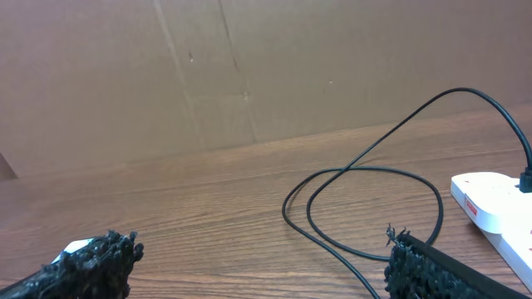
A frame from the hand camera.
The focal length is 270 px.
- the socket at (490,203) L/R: right
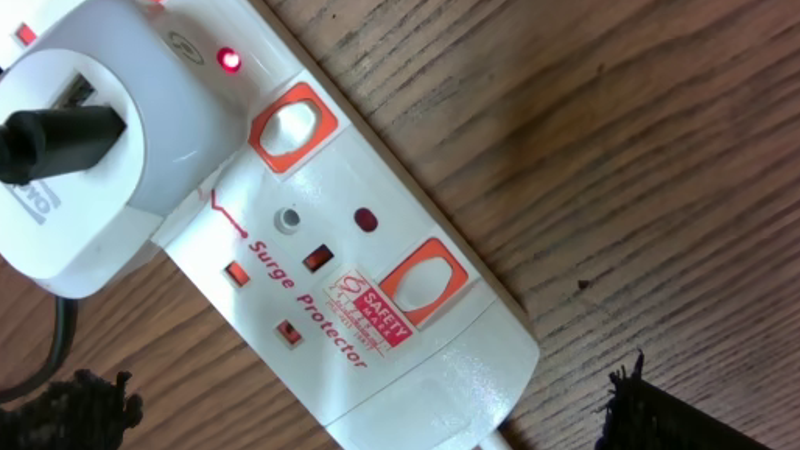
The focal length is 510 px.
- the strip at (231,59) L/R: left
